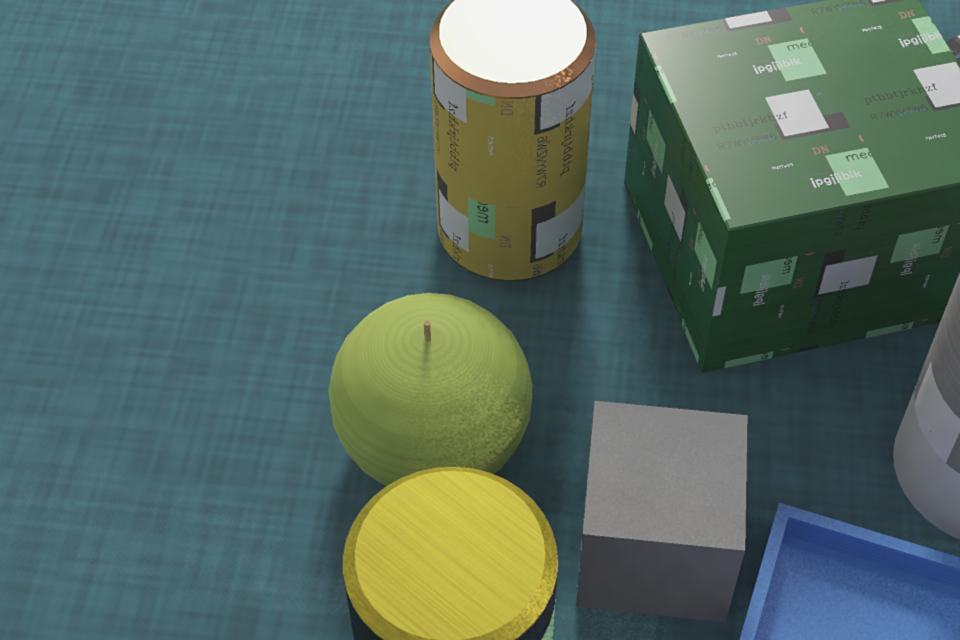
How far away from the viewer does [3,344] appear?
667 mm

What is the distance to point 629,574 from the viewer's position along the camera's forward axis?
56.5 cm

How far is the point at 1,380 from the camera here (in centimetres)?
65.6

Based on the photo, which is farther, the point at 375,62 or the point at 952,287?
the point at 375,62

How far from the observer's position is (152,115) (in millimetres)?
750

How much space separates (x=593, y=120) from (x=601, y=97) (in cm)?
1.6

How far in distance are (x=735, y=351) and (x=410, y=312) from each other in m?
0.149

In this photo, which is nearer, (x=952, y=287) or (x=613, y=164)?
(x=952, y=287)

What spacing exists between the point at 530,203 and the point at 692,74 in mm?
85

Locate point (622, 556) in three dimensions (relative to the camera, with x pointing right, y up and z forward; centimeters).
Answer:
(5.1, -8.5, 55.4)

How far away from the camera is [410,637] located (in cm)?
45.2

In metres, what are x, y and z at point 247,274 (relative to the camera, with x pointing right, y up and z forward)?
(-0.104, 0.020, 0.690)

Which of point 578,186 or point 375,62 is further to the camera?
point 375,62

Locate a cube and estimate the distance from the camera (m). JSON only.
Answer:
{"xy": [663, 511], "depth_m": 0.550}

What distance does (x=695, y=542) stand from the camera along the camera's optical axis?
0.543 m

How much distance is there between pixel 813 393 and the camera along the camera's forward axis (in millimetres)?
649

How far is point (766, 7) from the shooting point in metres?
0.793

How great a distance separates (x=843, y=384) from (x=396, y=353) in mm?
202
